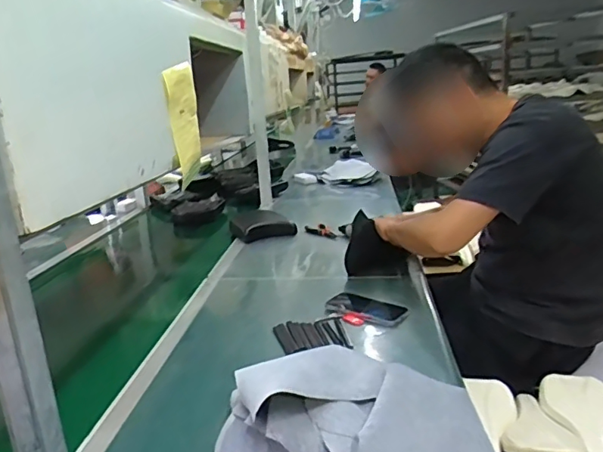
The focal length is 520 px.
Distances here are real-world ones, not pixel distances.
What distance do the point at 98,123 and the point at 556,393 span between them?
95.4cm

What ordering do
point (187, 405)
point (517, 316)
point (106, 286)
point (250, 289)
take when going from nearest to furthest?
point (187, 405)
point (517, 316)
point (250, 289)
point (106, 286)

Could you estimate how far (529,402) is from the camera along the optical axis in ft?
3.524

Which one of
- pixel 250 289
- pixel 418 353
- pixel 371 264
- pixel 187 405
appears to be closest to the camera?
pixel 187 405

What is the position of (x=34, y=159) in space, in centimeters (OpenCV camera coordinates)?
(-32.1, -8.1, 60.5)

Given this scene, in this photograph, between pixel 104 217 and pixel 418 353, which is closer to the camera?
pixel 418 353

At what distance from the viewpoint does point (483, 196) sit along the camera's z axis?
1.169 metres

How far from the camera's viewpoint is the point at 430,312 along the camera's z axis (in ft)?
3.579

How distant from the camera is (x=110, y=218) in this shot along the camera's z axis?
210.8 cm

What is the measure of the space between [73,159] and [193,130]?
408mm

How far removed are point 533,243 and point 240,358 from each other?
612 millimetres

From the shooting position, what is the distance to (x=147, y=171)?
2.750 feet

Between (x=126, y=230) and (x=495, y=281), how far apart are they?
1520mm

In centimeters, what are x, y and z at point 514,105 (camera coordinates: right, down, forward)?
(45.6, -25.9, 115.9)

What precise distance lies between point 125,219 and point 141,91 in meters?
1.427

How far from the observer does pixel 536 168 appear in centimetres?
98.1

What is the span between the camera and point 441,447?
619 millimetres

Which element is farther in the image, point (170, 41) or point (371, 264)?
point (371, 264)

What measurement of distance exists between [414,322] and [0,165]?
0.779 meters

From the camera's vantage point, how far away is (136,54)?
0.831 m

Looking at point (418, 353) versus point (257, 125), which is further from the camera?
point (257, 125)

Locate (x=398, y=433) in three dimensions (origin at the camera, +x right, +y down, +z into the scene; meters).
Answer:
(0.108, 0.235, 0.599)

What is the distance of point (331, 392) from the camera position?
62.1 centimetres
